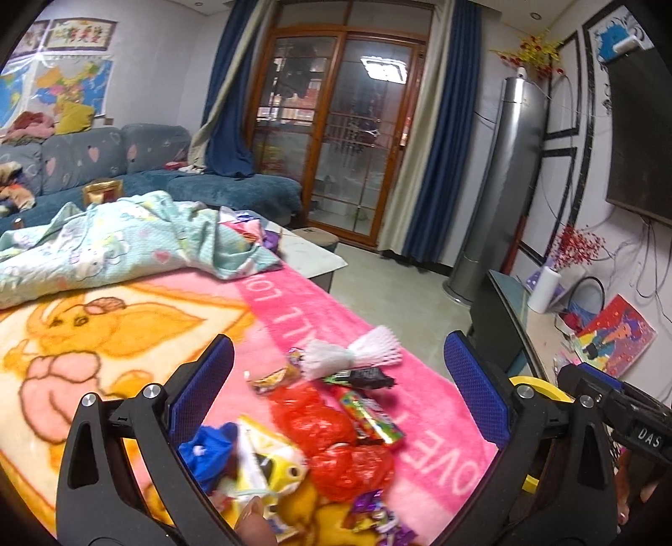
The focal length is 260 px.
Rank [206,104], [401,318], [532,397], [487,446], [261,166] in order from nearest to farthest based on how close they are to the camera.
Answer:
[532,397] < [487,446] < [401,318] < [206,104] < [261,166]

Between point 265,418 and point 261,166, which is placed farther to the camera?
point 261,166

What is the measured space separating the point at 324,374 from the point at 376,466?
0.122 meters

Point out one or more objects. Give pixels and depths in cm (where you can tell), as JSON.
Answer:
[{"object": "blue scrap", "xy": [206, 452], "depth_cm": 14.1}, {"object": "pink blanket", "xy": [293, 303], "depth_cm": 42.2}, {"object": "yellow bin", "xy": [539, 388]}, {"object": "yellow packet", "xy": [269, 462], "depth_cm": 16.0}, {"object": "striped candy wrapper", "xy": [372, 415], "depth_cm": 22.0}, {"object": "white foam net", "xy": [357, 353]}]

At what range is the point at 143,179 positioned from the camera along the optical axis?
5.547ft

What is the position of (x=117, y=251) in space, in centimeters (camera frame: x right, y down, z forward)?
(-38.5, -2.9, 33.5)

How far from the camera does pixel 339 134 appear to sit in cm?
229.3

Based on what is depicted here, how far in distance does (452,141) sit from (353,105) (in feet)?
3.409

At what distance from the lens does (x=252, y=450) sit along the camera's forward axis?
163 mm

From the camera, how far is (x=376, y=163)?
7.493 ft

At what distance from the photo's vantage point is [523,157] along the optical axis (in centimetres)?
135.2

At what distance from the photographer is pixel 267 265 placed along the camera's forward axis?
0.495 meters

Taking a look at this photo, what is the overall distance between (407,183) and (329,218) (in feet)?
3.147

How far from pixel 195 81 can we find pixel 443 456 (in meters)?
3.710

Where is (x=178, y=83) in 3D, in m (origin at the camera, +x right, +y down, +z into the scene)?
(-1.962, -2.295, 2.151)

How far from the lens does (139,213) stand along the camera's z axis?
41.2cm

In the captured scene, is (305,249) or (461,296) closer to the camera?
(305,249)

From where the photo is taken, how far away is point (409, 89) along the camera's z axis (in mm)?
1878
